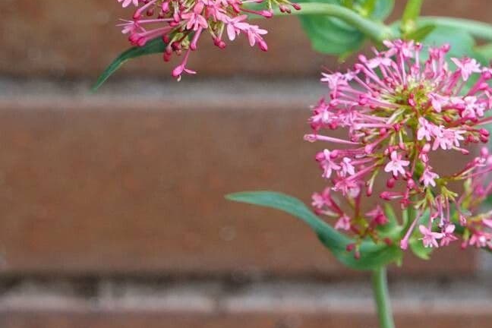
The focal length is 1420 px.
If you stretched a string from the pink flower cluster at pixel x=407, y=144 straight to the green bract at pixel x=325, y=231, how long would it be? Tell me briefly.
Answer: 4 centimeters or so.
How far back from the lens is the pink flower cluster at pixel x=407, y=144? Tell me briefly.
Answer: Looks like 33 centimeters.
